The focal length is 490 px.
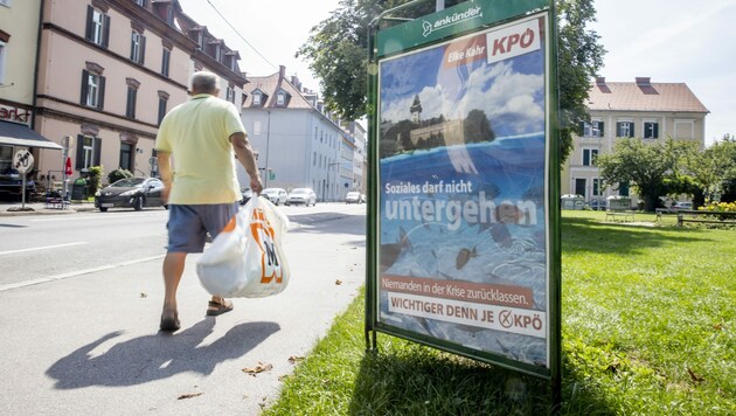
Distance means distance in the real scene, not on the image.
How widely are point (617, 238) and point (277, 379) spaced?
40.2 feet

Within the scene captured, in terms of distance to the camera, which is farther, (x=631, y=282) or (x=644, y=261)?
(x=644, y=261)

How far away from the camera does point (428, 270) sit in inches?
100

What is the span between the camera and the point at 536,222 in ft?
6.98

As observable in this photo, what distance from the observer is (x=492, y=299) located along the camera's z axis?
2271mm

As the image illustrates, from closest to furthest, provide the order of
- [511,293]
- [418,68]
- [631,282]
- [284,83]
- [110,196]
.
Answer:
[511,293]
[418,68]
[631,282]
[110,196]
[284,83]

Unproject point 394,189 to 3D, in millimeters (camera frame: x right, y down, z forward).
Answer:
(145, -100, 2715)

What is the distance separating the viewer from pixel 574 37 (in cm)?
1970

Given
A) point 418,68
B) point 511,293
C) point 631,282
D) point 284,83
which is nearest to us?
point 511,293

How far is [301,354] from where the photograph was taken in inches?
121

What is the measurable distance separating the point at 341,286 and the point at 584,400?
137 inches

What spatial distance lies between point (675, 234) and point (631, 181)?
29308 millimetres

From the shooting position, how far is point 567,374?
8.42ft

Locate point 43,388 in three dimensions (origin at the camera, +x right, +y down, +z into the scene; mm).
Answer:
(-1595, 888, 2420)

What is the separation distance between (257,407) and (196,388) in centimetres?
41

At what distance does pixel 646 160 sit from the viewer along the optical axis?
39.0 m

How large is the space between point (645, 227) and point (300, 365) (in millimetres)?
20152

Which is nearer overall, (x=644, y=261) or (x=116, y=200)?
(x=644, y=261)

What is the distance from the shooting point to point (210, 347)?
3168 mm

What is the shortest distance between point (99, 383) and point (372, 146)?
6.23ft

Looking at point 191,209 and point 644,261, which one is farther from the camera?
point 644,261

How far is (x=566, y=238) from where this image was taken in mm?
12336

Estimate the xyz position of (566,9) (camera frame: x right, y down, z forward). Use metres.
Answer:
(7.26, -7.26, 18.05)
